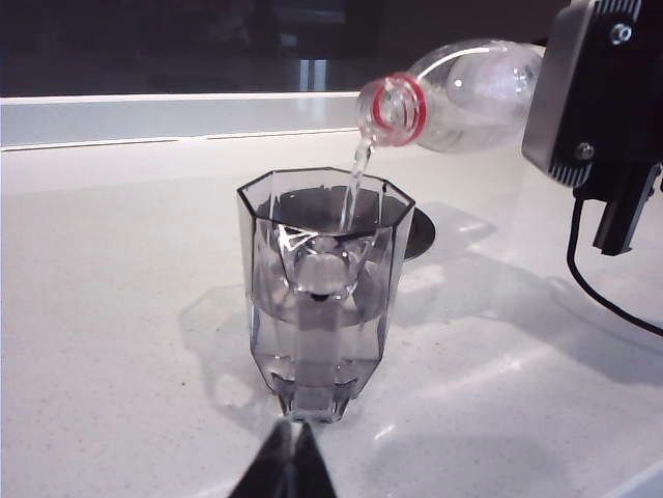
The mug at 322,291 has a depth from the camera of 0.185 meters.
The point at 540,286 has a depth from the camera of 0.360 meters.
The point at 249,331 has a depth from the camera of 0.288 meters.
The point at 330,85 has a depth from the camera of 0.719 meters.
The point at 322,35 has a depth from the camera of 0.678 meters.
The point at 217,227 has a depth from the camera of 0.411 meters.
